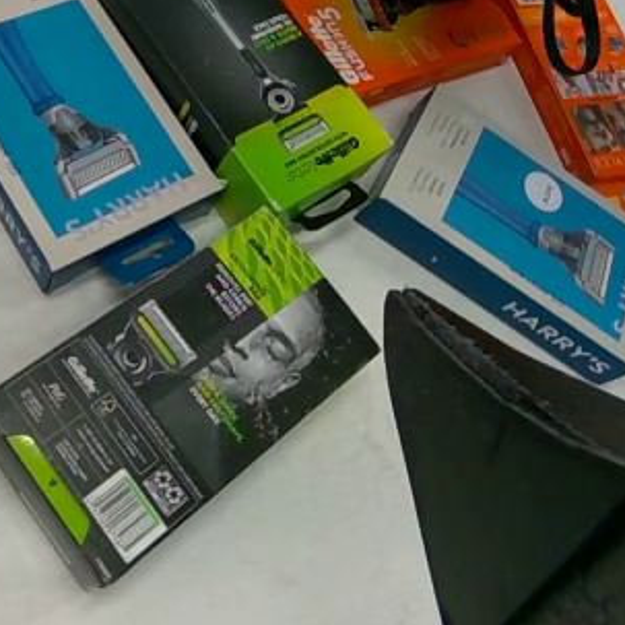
[INFO] depth of the orange cardboard razor box at <388, 48>: 56.1 centimeters
[INFO] gripper opening for the black-lime pack at <145, 413>: 9.4 centimeters
[INFO] the black-lime pack at <145, 413> length estimate: 18.2 centimeters
[INFO] depth reading for the black-lime pack at <145, 413>: 36.8 centimeters
